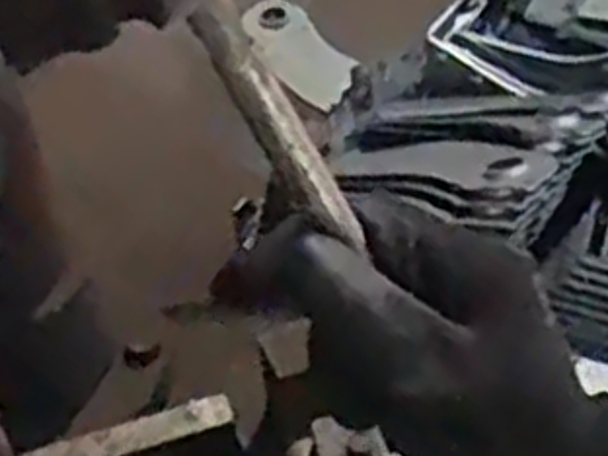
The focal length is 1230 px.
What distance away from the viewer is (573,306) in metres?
0.729

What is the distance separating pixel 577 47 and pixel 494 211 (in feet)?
0.722

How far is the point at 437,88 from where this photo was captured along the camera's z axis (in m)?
0.859

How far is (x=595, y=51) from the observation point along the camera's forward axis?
2.705 feet

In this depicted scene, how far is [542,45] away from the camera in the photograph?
852 millimetres

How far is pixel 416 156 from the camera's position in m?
0.764

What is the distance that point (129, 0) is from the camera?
281 millimetres

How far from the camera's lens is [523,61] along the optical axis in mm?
837

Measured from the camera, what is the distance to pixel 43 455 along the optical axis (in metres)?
0.586

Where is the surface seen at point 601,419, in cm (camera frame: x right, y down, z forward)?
(8.6, 5.6, 35.3)

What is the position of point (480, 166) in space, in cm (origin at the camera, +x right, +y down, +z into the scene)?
(9.9, -3.4, 69.0)

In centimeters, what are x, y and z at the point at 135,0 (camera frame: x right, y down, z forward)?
(-3.8, -5.1, 28.3)

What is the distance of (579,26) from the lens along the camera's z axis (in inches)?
33.13
